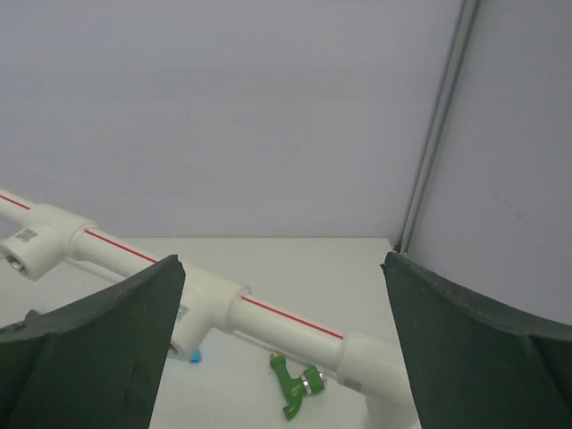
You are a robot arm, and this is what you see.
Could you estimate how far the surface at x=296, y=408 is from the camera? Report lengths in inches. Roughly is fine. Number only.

21

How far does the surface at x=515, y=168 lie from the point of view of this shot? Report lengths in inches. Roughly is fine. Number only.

20

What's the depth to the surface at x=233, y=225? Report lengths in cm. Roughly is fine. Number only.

86

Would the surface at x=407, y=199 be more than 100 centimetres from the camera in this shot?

No.

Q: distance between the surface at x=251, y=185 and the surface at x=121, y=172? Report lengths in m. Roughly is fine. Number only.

0.29

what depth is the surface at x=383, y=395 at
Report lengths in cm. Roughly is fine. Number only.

20

